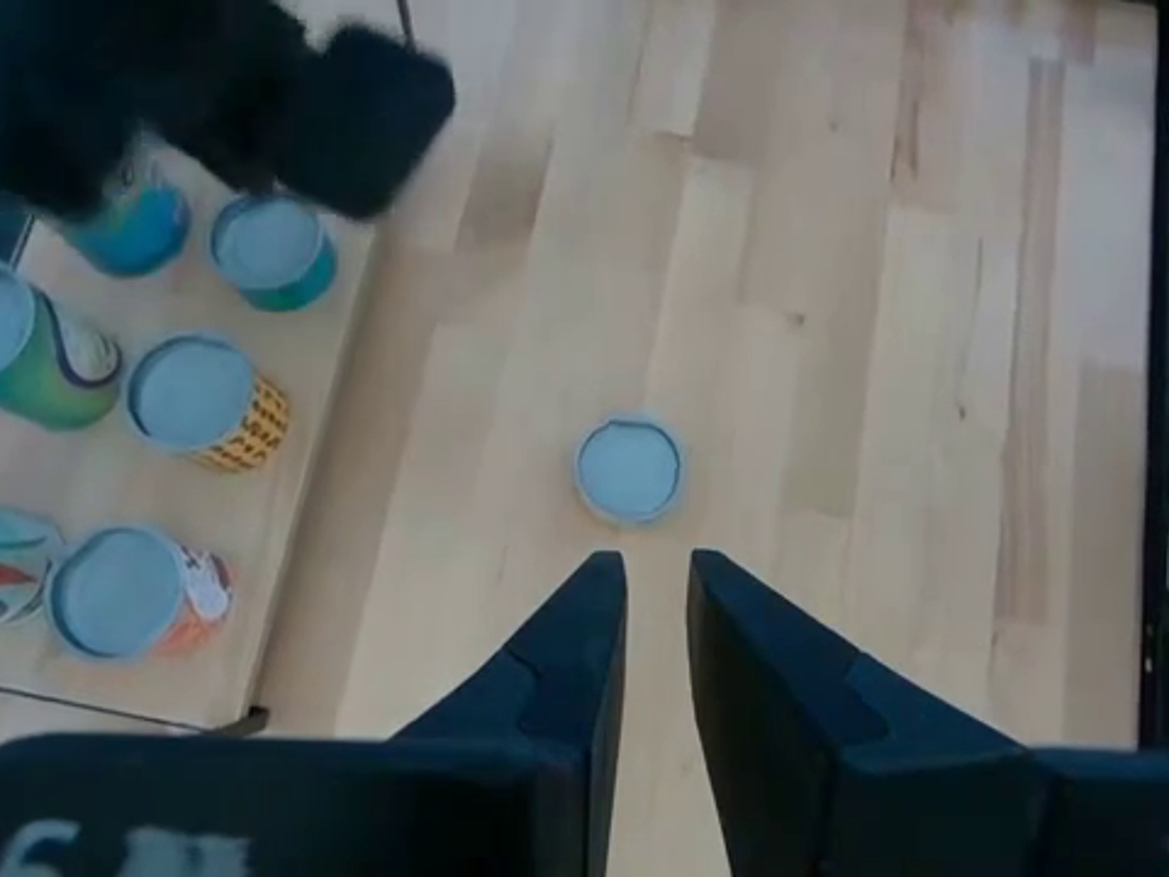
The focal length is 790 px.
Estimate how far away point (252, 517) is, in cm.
43.4
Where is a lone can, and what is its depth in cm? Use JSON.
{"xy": [629, 471], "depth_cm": 46.8}
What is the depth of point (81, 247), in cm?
42.7
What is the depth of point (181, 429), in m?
0.389
